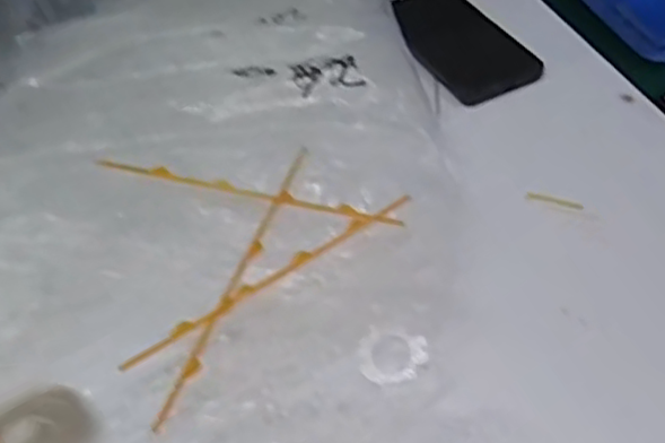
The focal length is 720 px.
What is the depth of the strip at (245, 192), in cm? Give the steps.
Opposite edges: (101, 165), (406, 202)
Real size ≈ 19.2 cm
Apparent size = √((406 − 101)² + (202 − 165)²) = 307 px
Distance = focal length × real size ÷ apparent size = 720 × 19.2 ÷ 307 = 45.0 cm
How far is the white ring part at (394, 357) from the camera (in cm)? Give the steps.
Opposite edges: (358, 357), (429, 357)
Real size ≈ 4.0 cm
Apparent size = 429 − 358 = 71 px
Distance = focal length × real size ÷ apparent size = 720 × 4.0 ÷ 71 = 40.6 cm
